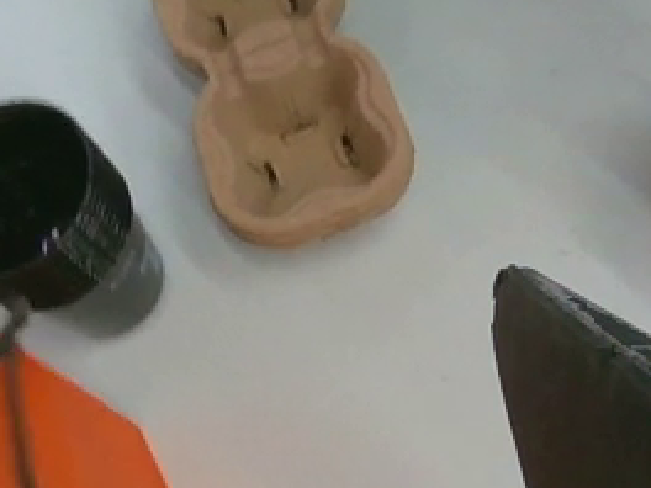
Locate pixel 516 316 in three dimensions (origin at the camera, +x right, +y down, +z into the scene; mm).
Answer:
(27, 10, 143)

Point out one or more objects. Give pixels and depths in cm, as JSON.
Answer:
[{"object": "coffee cup", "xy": [28, 213], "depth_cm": 48.3}]

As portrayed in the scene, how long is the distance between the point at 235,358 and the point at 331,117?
141 mm

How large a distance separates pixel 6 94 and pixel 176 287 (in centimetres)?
19.0

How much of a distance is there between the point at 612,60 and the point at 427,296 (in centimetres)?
16.9

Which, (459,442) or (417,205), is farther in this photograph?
(417,205)

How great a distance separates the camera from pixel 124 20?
616 mm

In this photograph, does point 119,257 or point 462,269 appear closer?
point 119,257

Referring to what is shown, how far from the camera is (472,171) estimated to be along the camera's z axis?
53.2 centimetres

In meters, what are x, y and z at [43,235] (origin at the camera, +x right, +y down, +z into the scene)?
(-0.148, -0.005, 0.493)

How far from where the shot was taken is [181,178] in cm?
56.3

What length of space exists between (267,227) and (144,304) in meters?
0.091

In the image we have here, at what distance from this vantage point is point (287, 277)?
52.8cm

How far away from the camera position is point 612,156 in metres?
0.523

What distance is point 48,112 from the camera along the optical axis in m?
0.430

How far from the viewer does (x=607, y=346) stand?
4.49 inches

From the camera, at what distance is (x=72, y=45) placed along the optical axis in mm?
616
